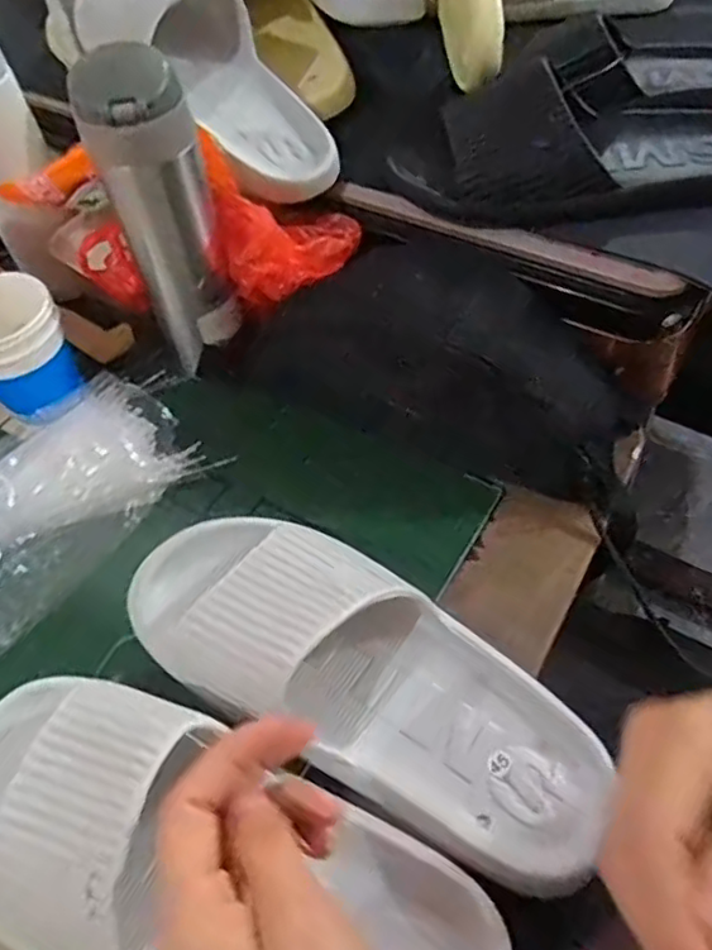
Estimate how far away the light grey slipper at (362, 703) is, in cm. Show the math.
Edges: (152, 550), (602, 837)
Real span parallel to the image plane ≈ 28.3 cm
Apparent span = sqrt((602 - 152)^2 + (837 - 550)^2) = 534 px
Focal length ≈ 740 px
Depth = focal length * real span / apparent span = 740 * 28.3 / 534 = 39.2 cm
